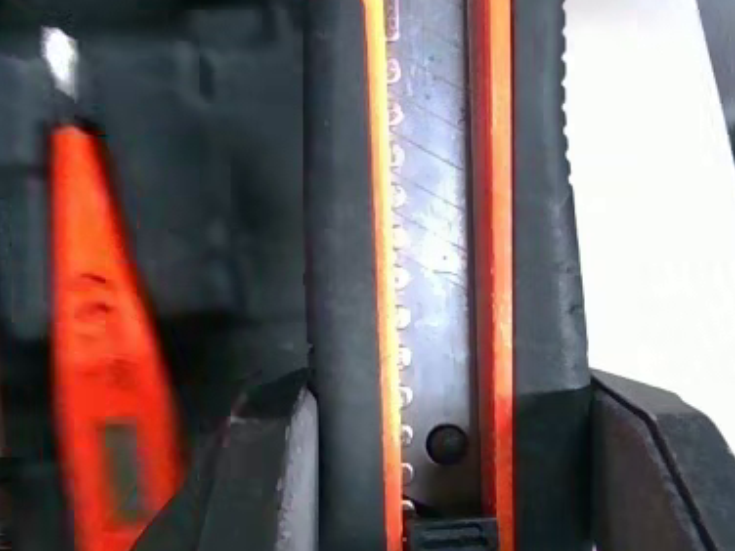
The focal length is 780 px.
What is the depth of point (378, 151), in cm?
10.0
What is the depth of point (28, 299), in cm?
12.7
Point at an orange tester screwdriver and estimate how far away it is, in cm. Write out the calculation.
Position in the image: (120, 430)
Endpoints: (53, 332), (152, 324)
Apparent size = √((152 − 53)² + (332 − 324)²) = 99 px
Real size ≈ 1.6 cm
Distance = focal length × real size ÷ apparent size = 780 × 1.6 ÷ 99 = 12.6 cm
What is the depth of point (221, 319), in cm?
13.3
